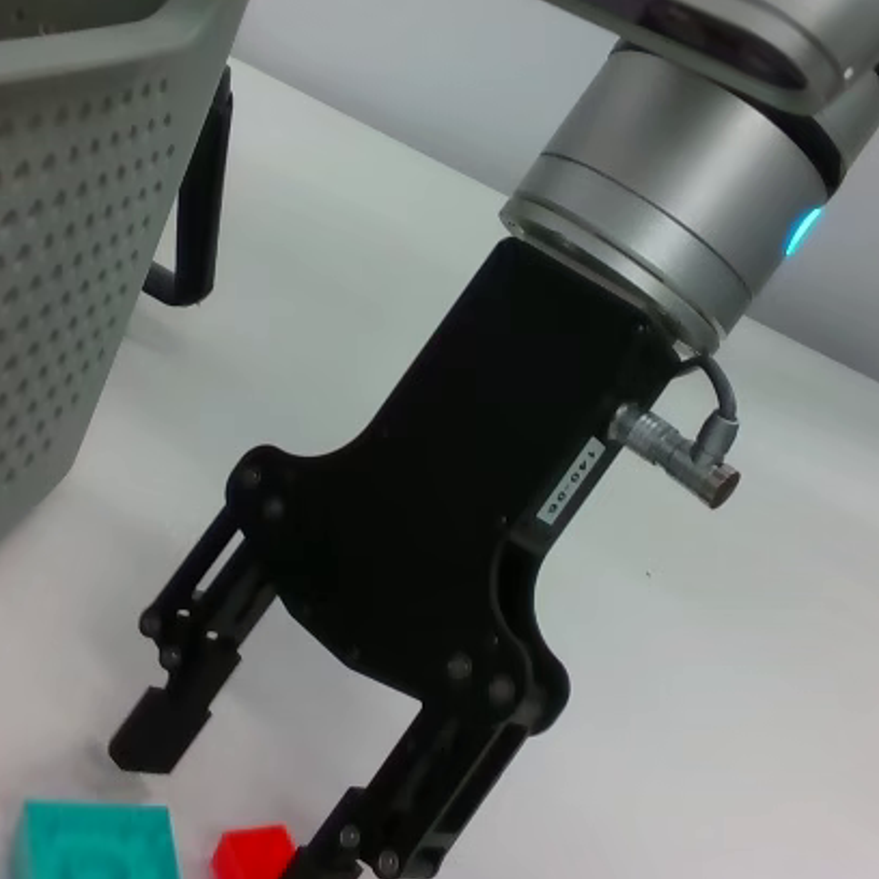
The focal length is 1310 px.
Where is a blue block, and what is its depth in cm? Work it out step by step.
Location: (70, 843)
Edge pixels: (16, 843), (173, 843)
Apparent size = 173 - 16 = 157 px
True size ≈ 3.1 cm
Distance from the camera = focal length · true size / apparent size = 1310 · 3.1 / 157 = 25.9 cm
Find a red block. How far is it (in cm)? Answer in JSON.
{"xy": [257, 854], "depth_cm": 28.0}
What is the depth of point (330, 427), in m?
0.493
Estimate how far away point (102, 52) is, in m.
0.242
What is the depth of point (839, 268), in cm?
86.6
